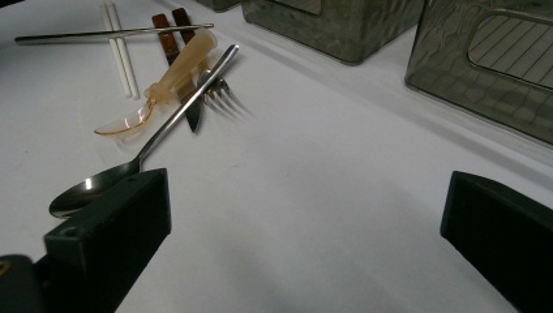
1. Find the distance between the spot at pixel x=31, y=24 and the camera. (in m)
Around 0.365 m.
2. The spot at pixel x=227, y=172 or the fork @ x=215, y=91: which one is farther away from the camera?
The fork @ x=215, y=91, I'd say.
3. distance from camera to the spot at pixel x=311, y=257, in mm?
I'd say 133 mm.
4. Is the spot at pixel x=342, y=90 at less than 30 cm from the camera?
yes
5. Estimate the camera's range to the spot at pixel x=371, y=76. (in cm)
Looks like 21.8 cm.
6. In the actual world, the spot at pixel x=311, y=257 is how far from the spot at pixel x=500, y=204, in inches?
About 3.3 in, straight-line.
